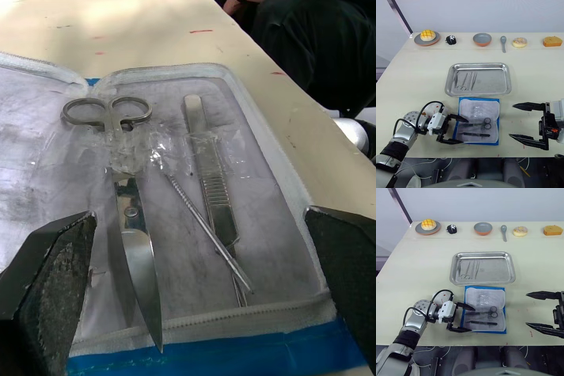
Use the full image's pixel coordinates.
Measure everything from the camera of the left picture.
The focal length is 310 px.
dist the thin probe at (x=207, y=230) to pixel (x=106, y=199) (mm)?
38 mm
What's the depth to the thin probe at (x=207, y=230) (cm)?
10.3 cm
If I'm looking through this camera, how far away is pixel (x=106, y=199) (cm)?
11.1 cm
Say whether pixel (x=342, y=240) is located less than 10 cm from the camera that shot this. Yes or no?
yes
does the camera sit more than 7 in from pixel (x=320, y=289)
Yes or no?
no
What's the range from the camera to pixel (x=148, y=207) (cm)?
10.9 cm
